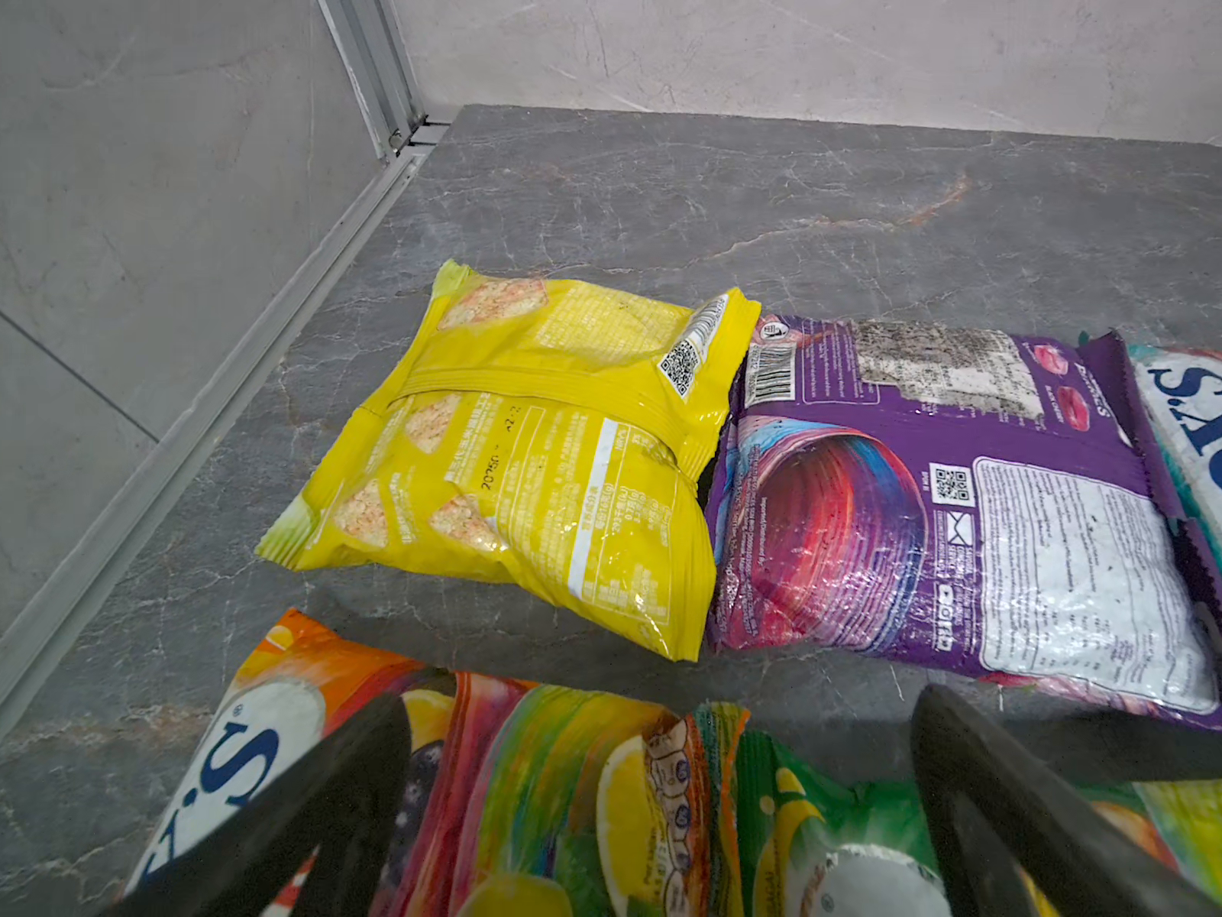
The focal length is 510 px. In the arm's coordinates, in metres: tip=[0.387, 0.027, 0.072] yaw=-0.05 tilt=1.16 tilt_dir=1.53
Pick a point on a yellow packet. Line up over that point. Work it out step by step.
Yellow packet: at (526, 450)
Where the gripper would land: (657, 762)
Error right in the picture ≈ -0.036 m
Error up in the picture ≈ 0.067 m
Picture right, in the arm's axes = (cos(yaw), sin(yaw)) = (cos(-0.05), sin(-0.05)) = (0.999, -0.050)
Picture up, in the arm's axes = (-sin(yaw), cos(yaw)) = (0.050, 0.999)
Move = error right × picture right + error up × picture up = -0.036 × (0.999, -0.050) + 0.067 × (0.050, 0.999) = (-0.033, 0.069) m
Goal = tip + move = (0.387, 0.027) + (-0.033, 0.069) = (0.354, 0.096) m
Length of the move = √((-0.033)² + 0.069²) = 0.076 m
Lined up already (within 0.02 m)? 0.076 ≥ 0.02, so no
